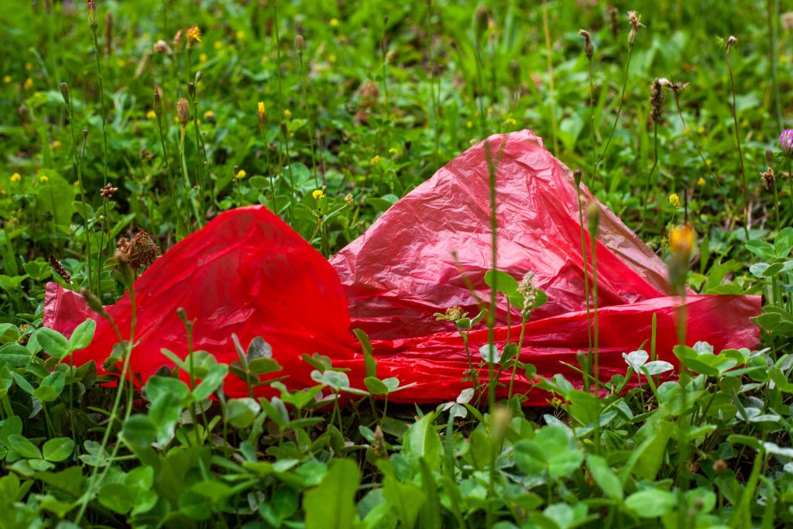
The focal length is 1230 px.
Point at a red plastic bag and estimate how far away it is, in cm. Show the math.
Pixel: (410, 286)
Endpoints: (44, 308), (755, 297)
Span in pixels = √((755 - 44)² + (308 - 297)²) = 711 px
True span ≈ 42.0 cm
Distance from the camera = focal length × true span / span in pixels = 1230 × 42.0 / 711 = 72.7 cm
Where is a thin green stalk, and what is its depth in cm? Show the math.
Pixel: (104, 163)
Endpoints: (93, 25), (100, 298)
Span in pixels = √((100 - 93)² + (298 - 25)²) = 273 px
True span ≈ 17.0 cm
Distance from the camera = focal length × true span / span in pixels = 1230 × 17.0 / 273 = 76.6 cm
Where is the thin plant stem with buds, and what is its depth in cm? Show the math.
Pixel: (737, 135)
Endpoints: (729, 36), (747, 239)
Span in pixels = √((747 - 729)² + (239 - 36)²) = 204 px
True span ≈ 12.6 cm
Distance from the camera = focal length × true span / span in pixels = 1230 × 12.6 / 204 = 76.0 cm
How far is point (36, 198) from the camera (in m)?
0.864
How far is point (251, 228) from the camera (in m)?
0.692
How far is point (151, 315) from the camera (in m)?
0.691
